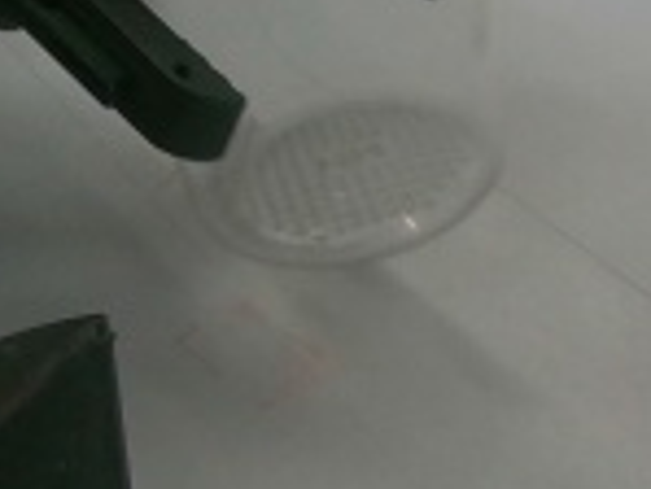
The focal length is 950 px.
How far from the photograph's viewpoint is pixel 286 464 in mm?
267

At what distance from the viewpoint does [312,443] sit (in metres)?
0.270

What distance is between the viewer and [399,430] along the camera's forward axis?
26.6 centimetres

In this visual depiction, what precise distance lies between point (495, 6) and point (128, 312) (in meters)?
0.203

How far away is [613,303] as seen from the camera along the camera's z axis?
27.9 cm

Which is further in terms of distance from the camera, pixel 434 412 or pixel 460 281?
pixel 460 281

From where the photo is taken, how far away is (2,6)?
0.601 ft

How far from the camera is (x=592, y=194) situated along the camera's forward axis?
315 mm

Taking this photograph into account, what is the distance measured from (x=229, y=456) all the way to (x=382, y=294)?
0.227 feet

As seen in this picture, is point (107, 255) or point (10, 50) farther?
point (10, 50)

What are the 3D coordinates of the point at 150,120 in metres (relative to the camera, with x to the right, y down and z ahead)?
(-0.030, -0.022, 0.182)

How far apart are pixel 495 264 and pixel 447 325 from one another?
29 millimetres

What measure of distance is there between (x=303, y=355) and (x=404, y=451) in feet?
0.162

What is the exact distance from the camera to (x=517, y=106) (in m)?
0.357

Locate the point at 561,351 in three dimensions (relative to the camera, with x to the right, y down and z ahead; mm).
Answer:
(69, 31, 270)

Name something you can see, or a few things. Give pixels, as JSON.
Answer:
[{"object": "clear glass jar", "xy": [329, 50]}]

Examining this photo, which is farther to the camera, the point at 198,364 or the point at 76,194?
the point at 76,194

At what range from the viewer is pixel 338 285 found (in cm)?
31.1
